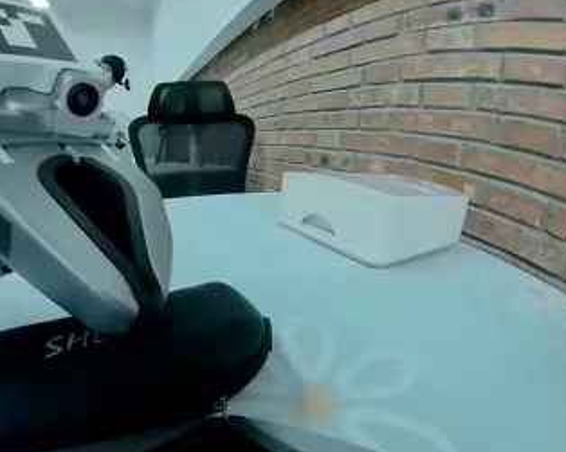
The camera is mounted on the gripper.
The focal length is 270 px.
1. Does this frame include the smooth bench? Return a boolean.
true
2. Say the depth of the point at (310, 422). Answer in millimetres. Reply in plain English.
Close to 116 mm.
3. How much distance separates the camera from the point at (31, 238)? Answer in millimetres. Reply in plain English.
Its depth is about 70 mm.
